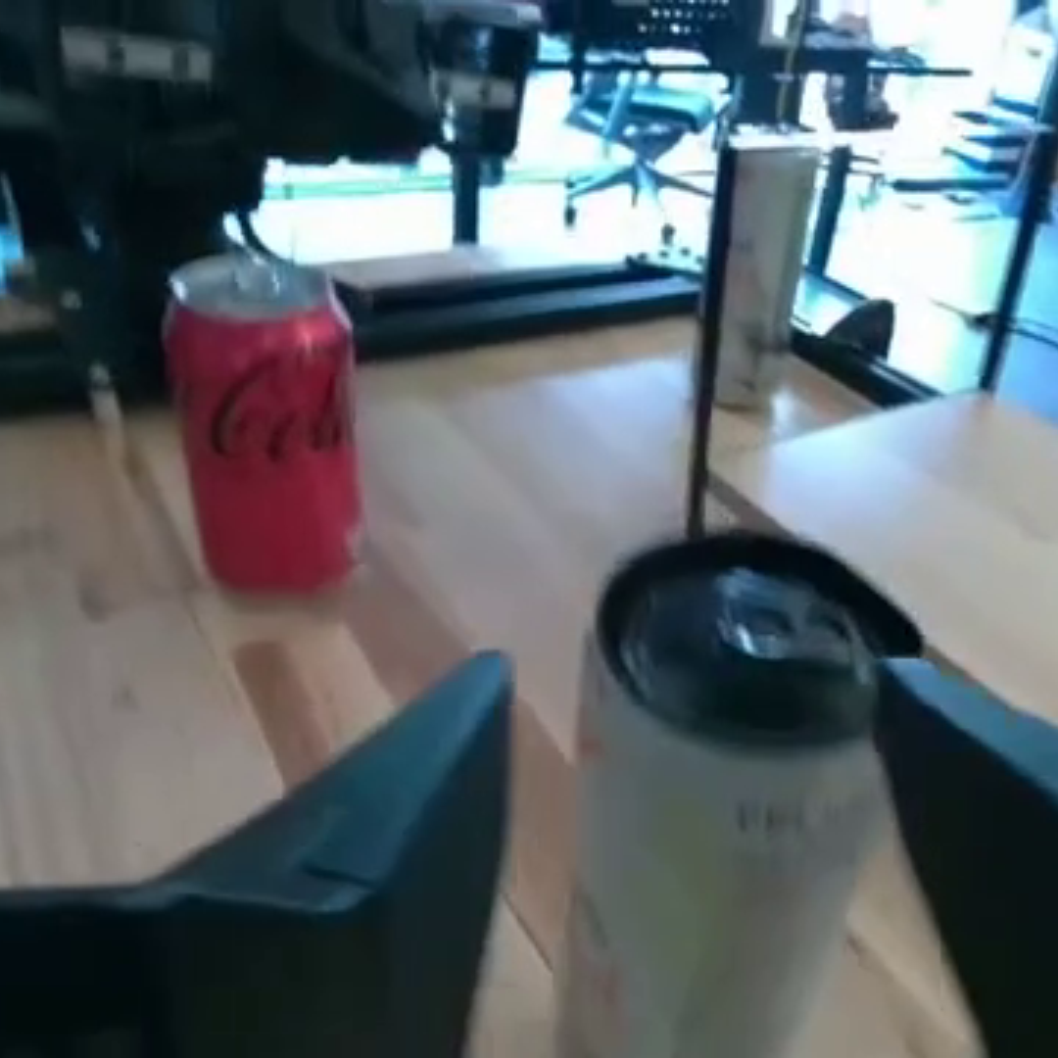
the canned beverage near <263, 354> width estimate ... 5.9 centimeters
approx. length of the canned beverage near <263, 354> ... 12.8 centimeters
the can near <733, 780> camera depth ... 13.5 centimeters
